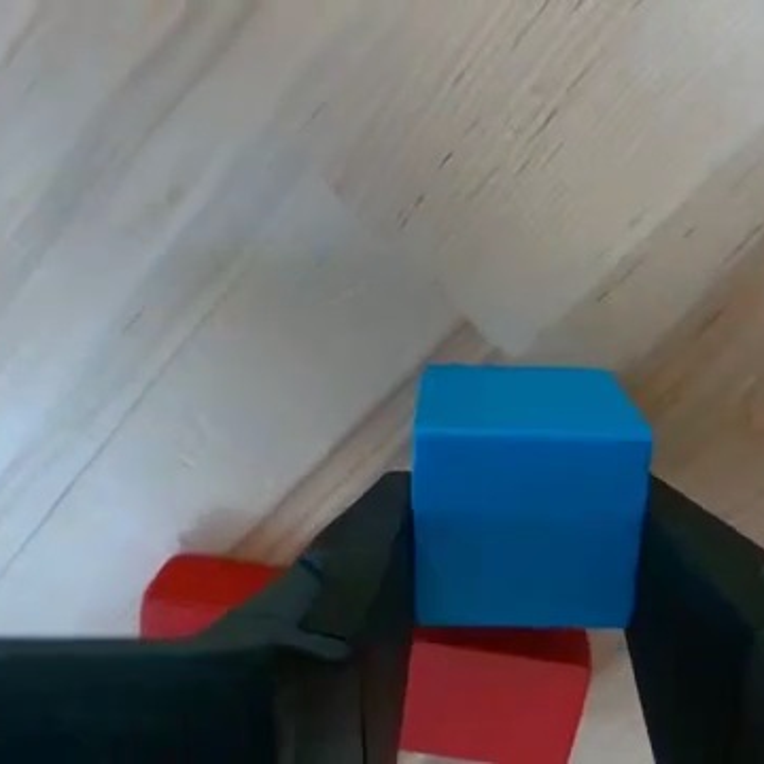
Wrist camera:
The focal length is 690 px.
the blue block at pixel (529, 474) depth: 8.9 cm.
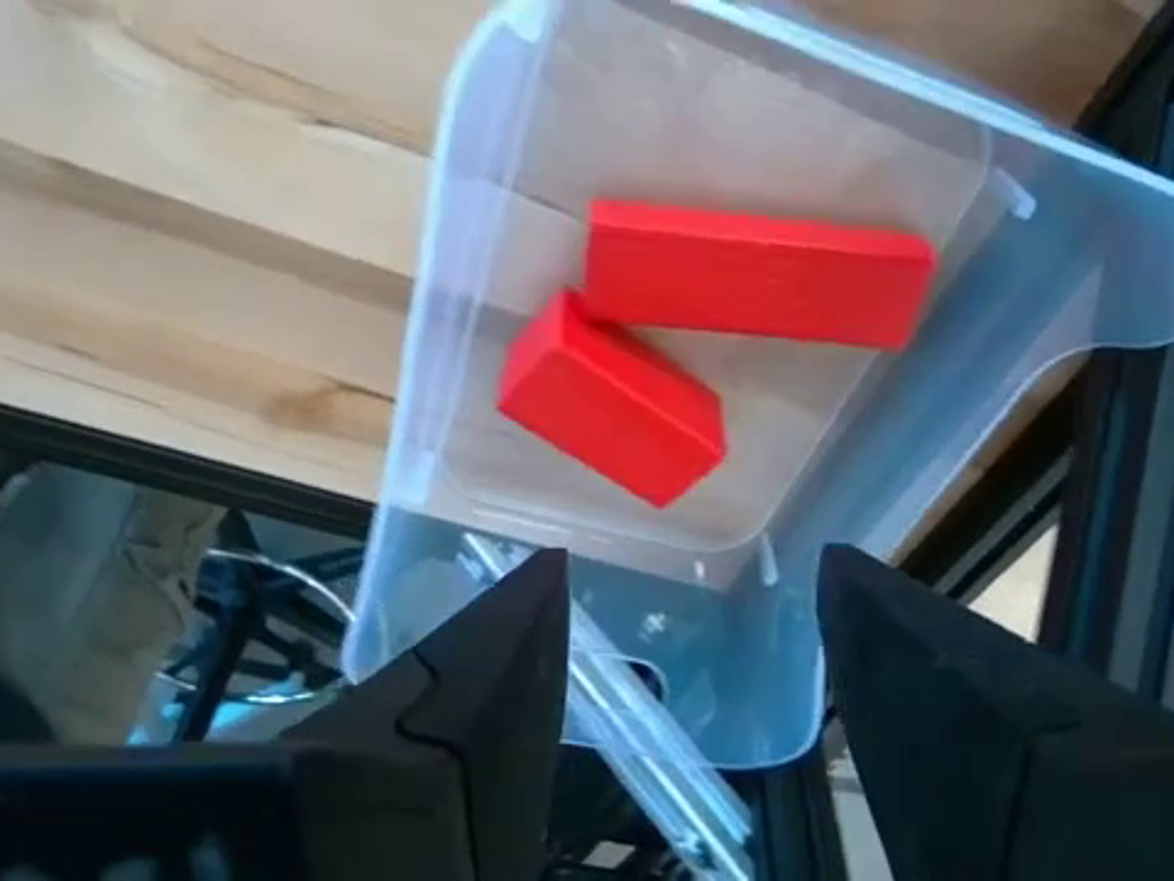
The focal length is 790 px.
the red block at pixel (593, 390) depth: 21.1 cm.
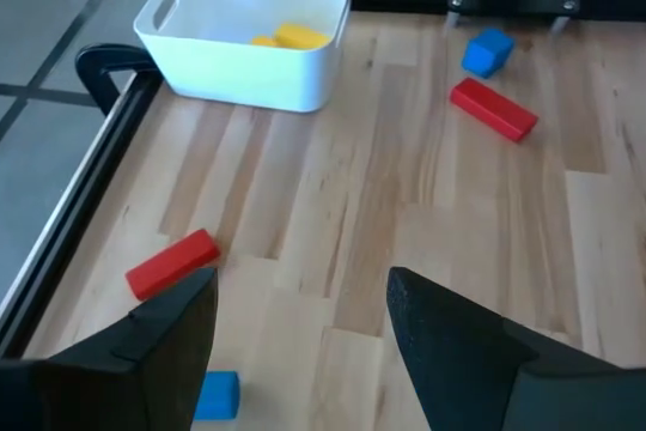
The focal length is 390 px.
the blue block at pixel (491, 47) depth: 37.1 cm.
